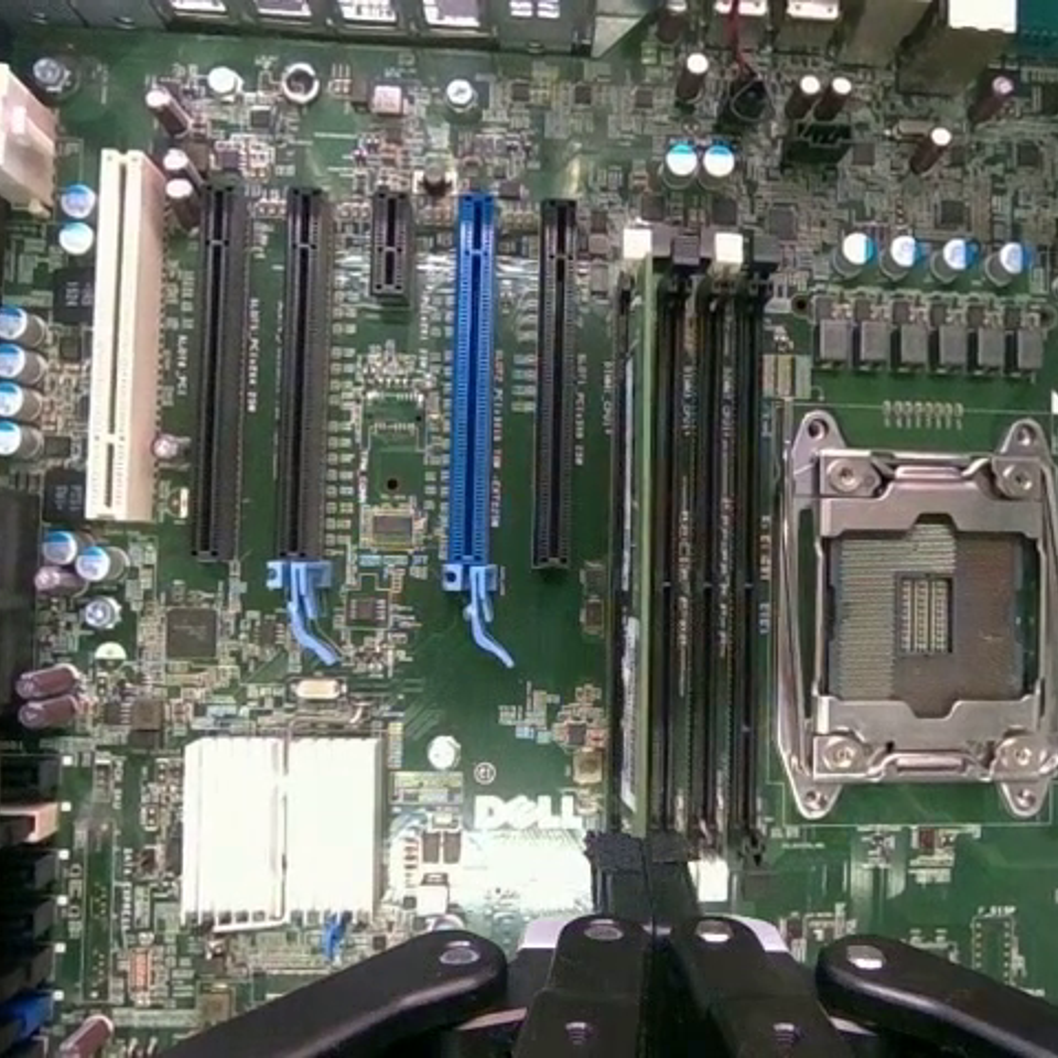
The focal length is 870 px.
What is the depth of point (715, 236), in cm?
20.6
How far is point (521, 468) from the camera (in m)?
0.219
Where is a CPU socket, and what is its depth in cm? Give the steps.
Pixel: (933, 607)
Opposite edges: (932, 455), (932, 781)
Span in the image = 781 - 455 = 326 px
True span: about 8.3 cm
Depth = focal length * true span / span in the image = 870 * 8.3 / 326 = 22.2 cm
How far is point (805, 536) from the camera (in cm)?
22.1
